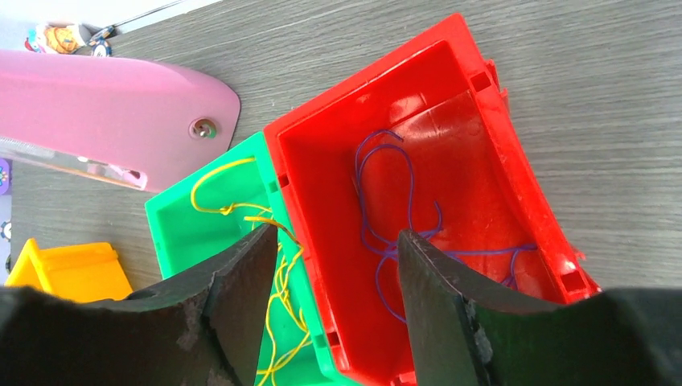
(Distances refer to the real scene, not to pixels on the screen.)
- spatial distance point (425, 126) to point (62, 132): 9.4 in.
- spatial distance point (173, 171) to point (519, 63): 10.6 in.
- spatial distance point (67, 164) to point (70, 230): 11.4 in.
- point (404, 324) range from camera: 9.4 in.
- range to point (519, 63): 8.3 in.
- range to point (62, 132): 8.8 in.
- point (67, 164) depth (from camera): 9.5 in.
